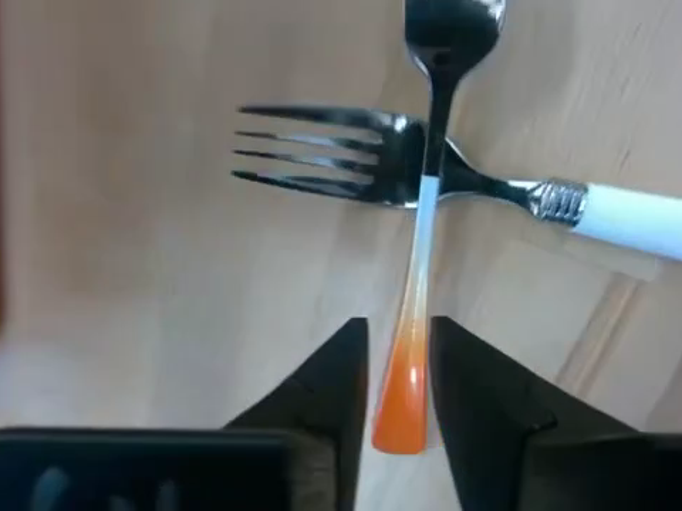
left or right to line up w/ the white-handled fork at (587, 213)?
right
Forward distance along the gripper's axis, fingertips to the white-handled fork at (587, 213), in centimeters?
1.8
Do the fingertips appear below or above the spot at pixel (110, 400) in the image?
above
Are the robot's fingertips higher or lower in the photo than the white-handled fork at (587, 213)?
lower
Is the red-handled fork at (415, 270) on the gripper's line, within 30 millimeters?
yes
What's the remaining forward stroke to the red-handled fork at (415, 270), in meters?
0.008
